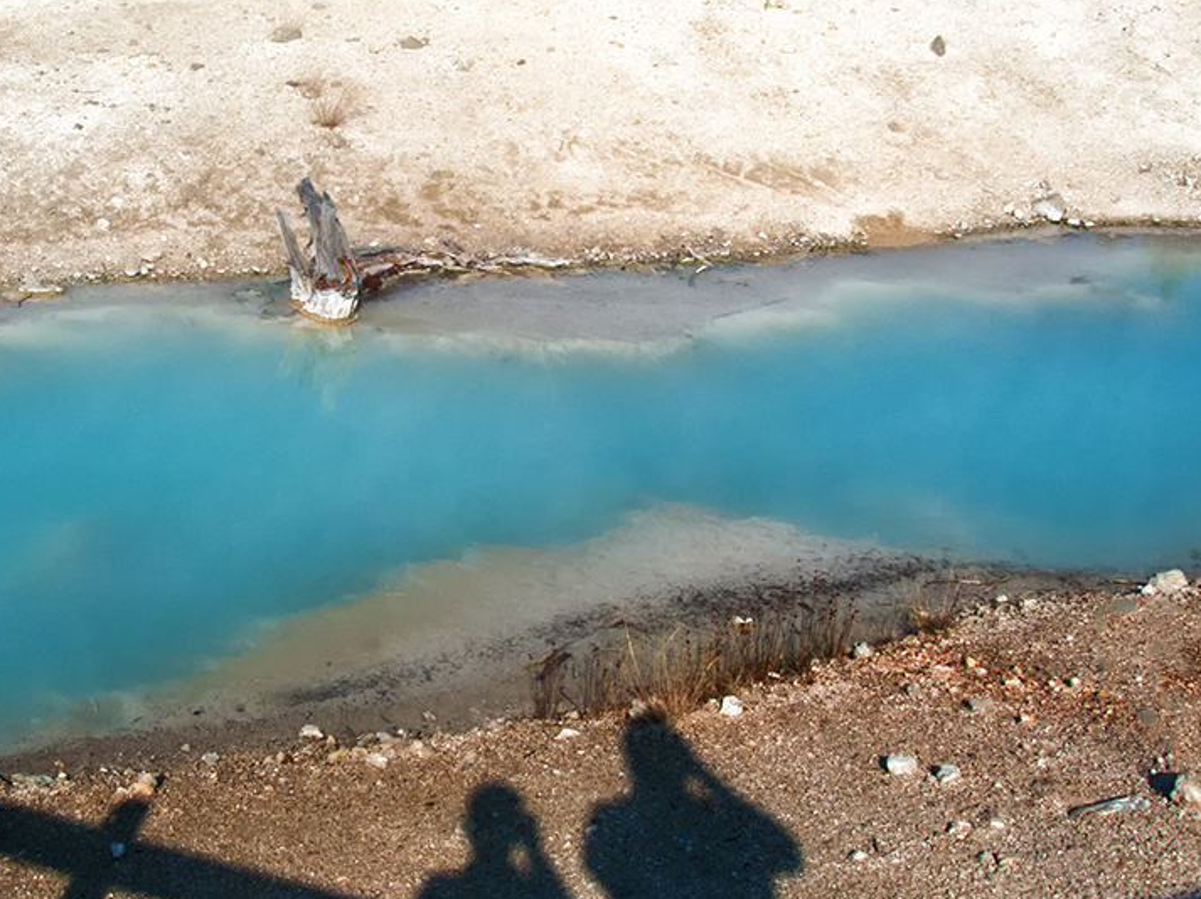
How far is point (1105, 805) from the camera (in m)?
5.65
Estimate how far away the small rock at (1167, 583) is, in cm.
760.2
